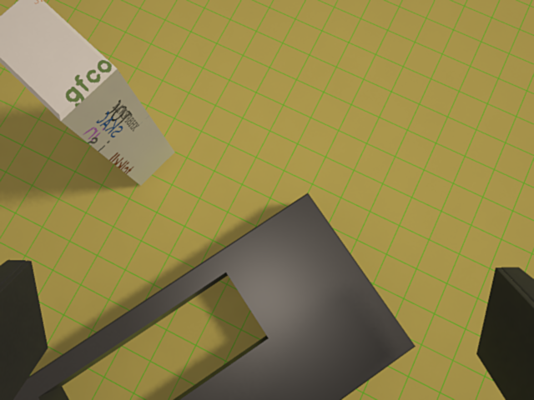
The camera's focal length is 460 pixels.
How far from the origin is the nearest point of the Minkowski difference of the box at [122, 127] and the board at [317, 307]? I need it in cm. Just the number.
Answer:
4
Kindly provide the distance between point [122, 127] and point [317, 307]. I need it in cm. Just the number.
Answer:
7
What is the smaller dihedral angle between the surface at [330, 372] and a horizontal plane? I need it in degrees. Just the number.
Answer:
0
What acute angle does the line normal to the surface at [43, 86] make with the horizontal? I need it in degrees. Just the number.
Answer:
90
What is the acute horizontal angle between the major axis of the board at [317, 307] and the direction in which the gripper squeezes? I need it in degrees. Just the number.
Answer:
34
